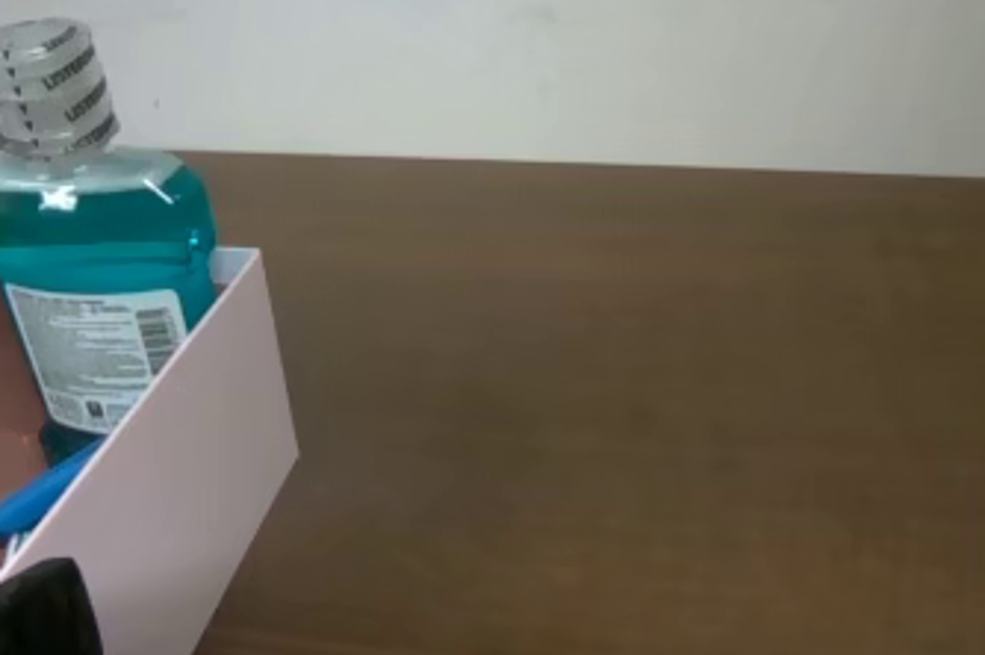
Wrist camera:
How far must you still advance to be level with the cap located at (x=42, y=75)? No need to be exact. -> 19 cm in the pointing direction.
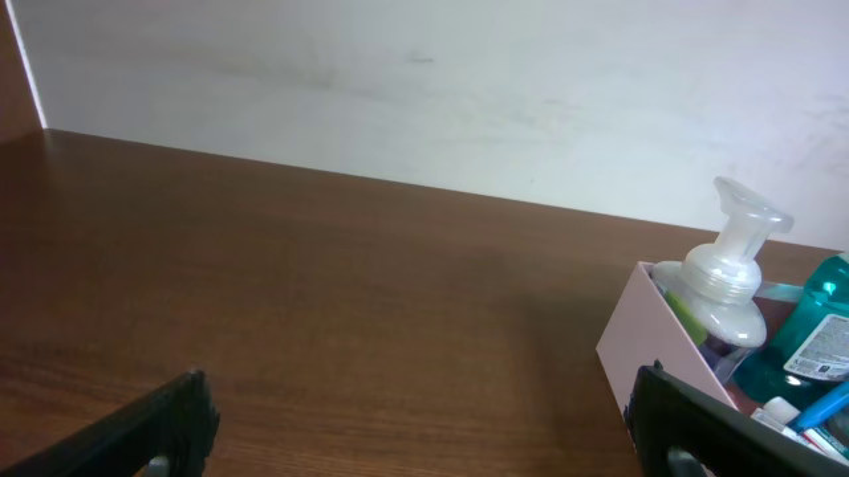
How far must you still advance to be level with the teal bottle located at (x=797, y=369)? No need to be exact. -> 17 cm in the pointing direction.
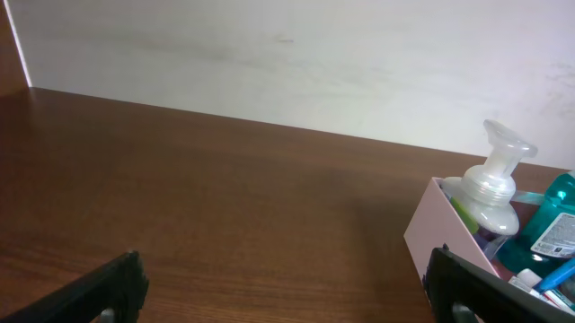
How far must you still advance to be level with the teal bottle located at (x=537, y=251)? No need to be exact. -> 17 cm in the pointing direction.
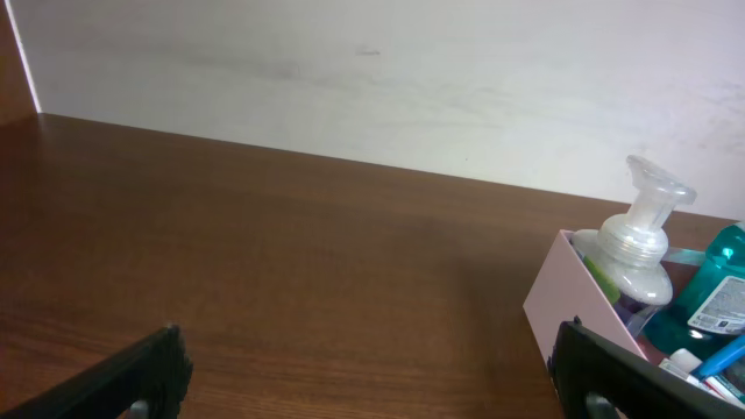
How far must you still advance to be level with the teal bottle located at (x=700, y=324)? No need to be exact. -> 17 cm in the pointing direction.
